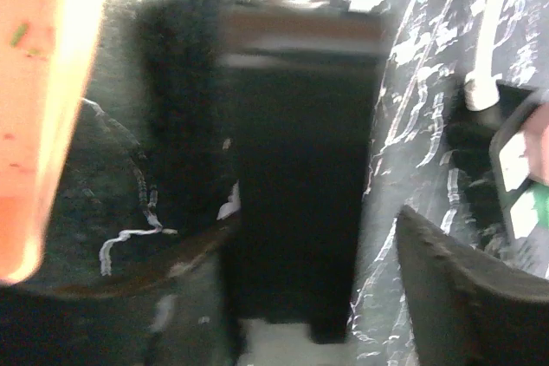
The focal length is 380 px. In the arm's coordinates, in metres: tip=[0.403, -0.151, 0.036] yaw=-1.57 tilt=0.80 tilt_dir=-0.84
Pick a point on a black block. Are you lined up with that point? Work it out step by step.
Black block: pixel (299, 184)
Spot straight below the gripper: (300, 191)
Offset right in the picture ≈ -0.031 m
Offset up in the picture ≈ 0.028 m
Picture right, in the arm's axes = (cos(yaw), sin(yaw)) = (cos(-1.57), sin(-1.57)) = (0.001, -1.000)
Picture up, in the arm's axes = (-sin(yaw), cos(yaw)) = (1.000, 0.001)
Move = offset right * picture right + offset up * picture up = -0.031 * (0.001, -1.000) + 0.028 * (1.000, 0.001) = (0.028, 0.031) m
Target = tip + move = (0.403, -0.151) + (0.028, 0.031) = (0.431, -0.120) m
Distance to move = sqrt(0.028^2 + 0.031^2) = 0.042 m
Lined up (within 0.02 m)? 0.042 >= 0.02, so no
